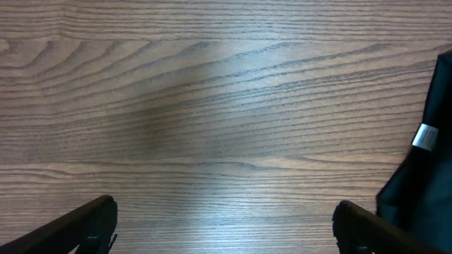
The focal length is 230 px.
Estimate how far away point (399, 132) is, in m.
0.257
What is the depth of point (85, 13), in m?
0.213
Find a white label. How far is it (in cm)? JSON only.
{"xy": [424, 141], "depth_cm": 25.5}
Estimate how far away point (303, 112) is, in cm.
24.5
